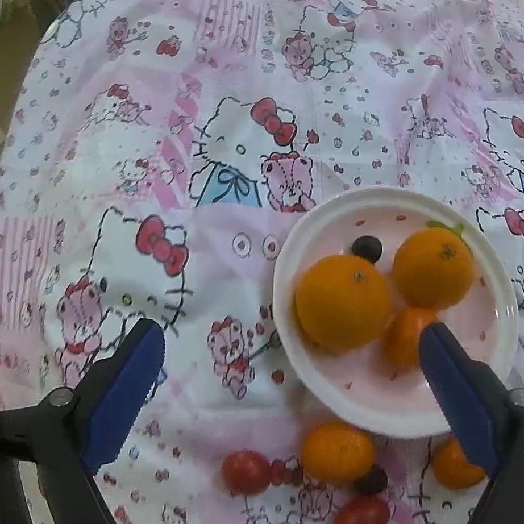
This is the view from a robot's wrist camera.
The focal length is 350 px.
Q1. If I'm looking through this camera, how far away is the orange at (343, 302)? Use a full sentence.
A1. The estimated depth of the orange at (343, 302) from the camera is 20.2 centimetres.

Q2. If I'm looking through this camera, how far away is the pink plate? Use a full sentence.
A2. The estimated depth of the pink plate from the camera is 21.6 centimetres.

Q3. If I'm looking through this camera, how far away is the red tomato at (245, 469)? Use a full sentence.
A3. The estimated depth of the red tomato at (245, 469) from the camera is 16.8 centimetres.

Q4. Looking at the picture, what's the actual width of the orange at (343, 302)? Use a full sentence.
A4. Measured across, the orange at (343, 302) comes to 6.1 centimetres.

